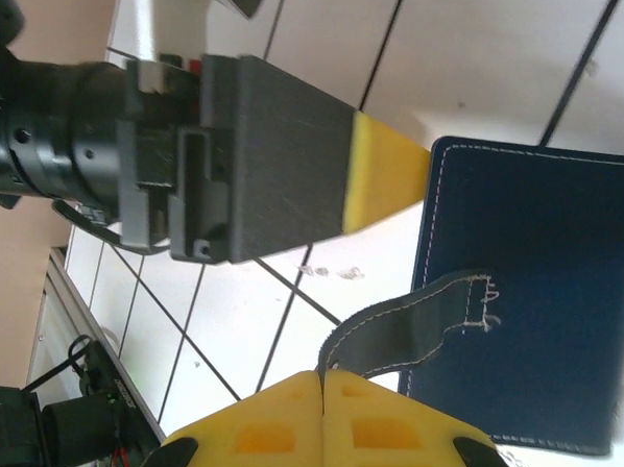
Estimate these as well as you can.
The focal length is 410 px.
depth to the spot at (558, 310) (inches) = 5.5
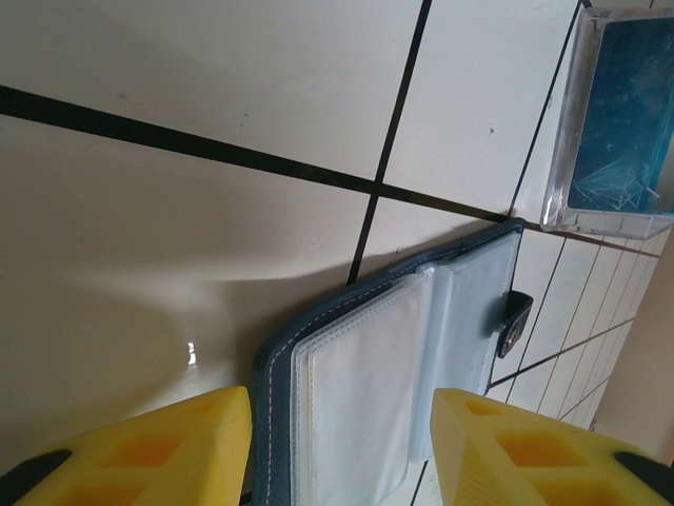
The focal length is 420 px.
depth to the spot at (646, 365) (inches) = 26.5
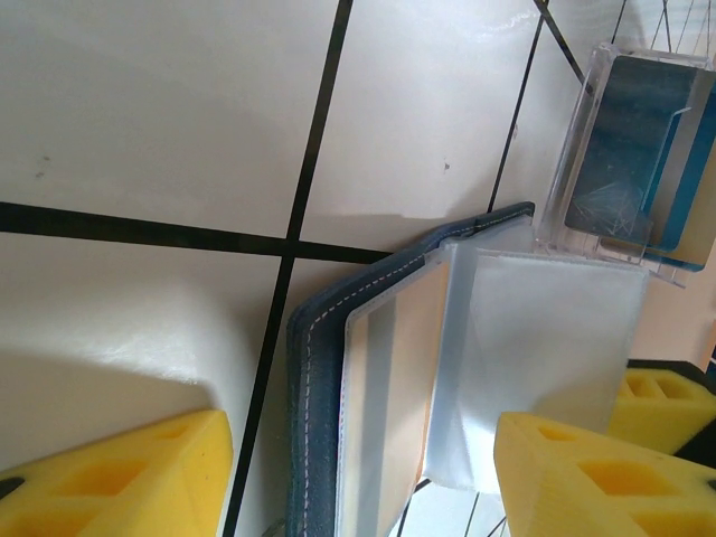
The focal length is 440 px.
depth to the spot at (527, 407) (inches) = 5.5
